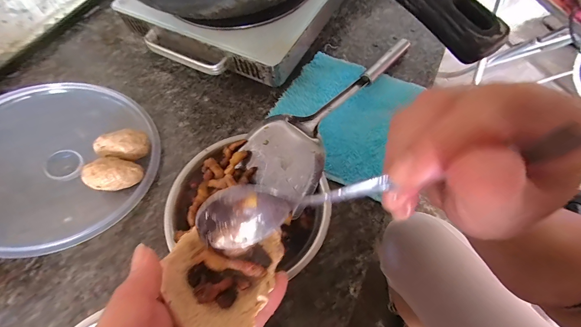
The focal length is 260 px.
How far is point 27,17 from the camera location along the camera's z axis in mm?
431

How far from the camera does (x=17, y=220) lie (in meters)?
0.288

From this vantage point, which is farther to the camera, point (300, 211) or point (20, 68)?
point (20, 68)

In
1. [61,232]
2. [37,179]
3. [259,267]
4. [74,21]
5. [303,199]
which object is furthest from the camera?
[74,21]

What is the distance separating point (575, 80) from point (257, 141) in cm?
138.8

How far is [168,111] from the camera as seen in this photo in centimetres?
36.1

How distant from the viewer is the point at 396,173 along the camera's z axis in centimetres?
10.9

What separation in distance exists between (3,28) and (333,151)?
543 millimetres

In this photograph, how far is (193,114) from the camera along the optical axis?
35.6 centimetres

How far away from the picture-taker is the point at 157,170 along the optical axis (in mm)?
318

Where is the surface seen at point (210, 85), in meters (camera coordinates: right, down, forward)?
(-0.113, -0.112, 0.377)

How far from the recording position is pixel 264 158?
262 millimetres

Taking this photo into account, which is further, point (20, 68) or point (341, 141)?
point (20, 68)

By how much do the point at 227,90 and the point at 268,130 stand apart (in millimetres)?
144

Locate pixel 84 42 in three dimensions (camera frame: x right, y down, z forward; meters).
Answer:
(-0.340, -0.200, 0.435)

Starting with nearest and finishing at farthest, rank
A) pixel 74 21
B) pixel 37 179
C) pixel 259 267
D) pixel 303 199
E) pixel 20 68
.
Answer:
1. pixel 259 267
2. pixel 303 199
3. pixel 37 179
4. pixel 20 68
5. pixel 74 21

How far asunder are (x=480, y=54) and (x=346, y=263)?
7.84 inches

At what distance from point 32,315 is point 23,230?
0.288 feet

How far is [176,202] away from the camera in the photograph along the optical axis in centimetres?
25.1

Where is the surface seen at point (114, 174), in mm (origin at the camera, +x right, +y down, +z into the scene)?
(-187, 11, 281)

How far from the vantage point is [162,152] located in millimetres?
333

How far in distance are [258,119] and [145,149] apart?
0.140 metres

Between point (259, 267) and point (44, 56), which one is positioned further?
point (44, 56)
